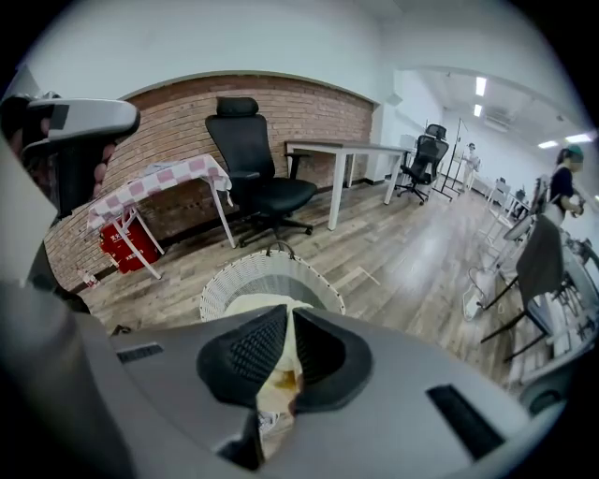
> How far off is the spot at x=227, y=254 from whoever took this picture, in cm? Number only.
111.5
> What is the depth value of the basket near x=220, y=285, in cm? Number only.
48.9
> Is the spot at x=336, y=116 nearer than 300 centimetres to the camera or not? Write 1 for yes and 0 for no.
1
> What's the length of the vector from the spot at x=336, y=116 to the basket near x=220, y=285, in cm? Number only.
214.9
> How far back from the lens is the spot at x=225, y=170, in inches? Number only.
46.4
